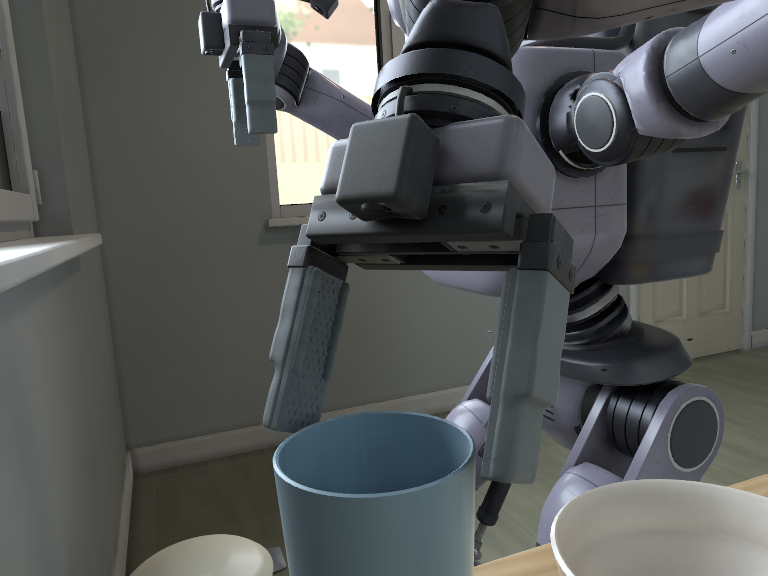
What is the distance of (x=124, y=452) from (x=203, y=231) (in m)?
0.862

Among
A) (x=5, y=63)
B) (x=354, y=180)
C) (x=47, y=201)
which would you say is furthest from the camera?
(x=47, y=201)

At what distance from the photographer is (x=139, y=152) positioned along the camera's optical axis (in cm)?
210.1

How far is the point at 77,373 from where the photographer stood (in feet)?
4.154

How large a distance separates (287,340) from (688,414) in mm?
651

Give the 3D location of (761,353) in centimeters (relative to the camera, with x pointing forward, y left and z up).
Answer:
(328.6, -213.8, -37.1)

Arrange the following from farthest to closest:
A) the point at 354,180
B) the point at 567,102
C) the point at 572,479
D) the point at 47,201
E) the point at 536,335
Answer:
1. the point at 47,201
2. the point at 572,479
3. the point at 567,102
4. the point at 354,180
5. the point at 536,335

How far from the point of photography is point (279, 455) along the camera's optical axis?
225mm

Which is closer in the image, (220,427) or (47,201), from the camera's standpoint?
(47,201)

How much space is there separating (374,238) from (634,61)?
0.400 metres

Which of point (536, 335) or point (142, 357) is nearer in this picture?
point (536, 335)

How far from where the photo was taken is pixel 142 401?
2199mm

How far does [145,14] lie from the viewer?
2.060 meters

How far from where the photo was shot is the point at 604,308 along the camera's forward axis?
80.7 centimetres

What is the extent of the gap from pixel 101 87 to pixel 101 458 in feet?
4.236

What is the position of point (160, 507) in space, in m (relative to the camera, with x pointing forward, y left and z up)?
(1.946, 0.750, -0.736)

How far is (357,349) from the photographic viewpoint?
2497mm

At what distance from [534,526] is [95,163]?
6.193 feet

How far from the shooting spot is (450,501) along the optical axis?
19.8 cm

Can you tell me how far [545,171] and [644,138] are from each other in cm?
36.6

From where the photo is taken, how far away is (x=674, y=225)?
0.766m

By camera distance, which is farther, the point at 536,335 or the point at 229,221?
the point at 229,221

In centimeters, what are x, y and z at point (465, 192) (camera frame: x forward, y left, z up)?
(22.0, -3.1, 3.6)
